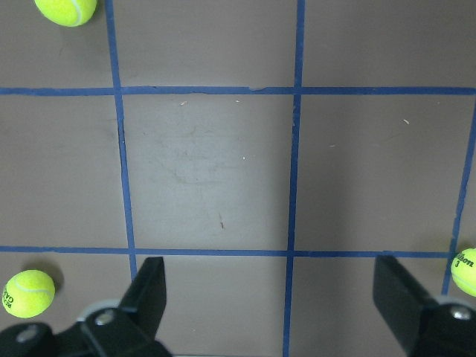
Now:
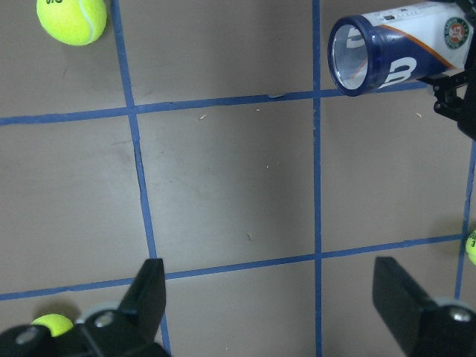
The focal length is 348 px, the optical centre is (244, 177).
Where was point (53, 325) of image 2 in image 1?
[33, 280]
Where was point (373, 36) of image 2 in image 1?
moved
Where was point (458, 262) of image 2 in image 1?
[443, 281]
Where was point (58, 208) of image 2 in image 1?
[48, 175]
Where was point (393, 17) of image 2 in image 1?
moved
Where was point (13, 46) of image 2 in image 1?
[17, 24]
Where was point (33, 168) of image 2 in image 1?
[29, 136]
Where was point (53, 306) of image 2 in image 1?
[38, 264]
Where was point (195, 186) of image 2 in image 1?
[173, 169]
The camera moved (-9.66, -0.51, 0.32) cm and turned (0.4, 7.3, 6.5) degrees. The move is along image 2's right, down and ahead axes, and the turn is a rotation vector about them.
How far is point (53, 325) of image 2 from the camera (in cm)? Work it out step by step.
In image 1: (33, 280)
Lens distortion: small
With the camera's turn undone = (33, 280) rotated by (-0.4, -7.3, -6.5) degrees = (-19, 320)
Disparity in x = -19 − 53 = -72 px
Pixels from centre = -19 − 244 = -263 px
Depth = (focal length × move right − pixels from centre × move ahead) / disparity = (348 × (-9.66) − (-263) × 0.32) / (-72) = (-3361.68 − (-84.16)) / (-72) = -3277.52 / (-72) = 45.5 cm
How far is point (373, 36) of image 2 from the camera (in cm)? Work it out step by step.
In image 1: it moved, so can't triangulate
Estimated depth ≈ 29.8 cm
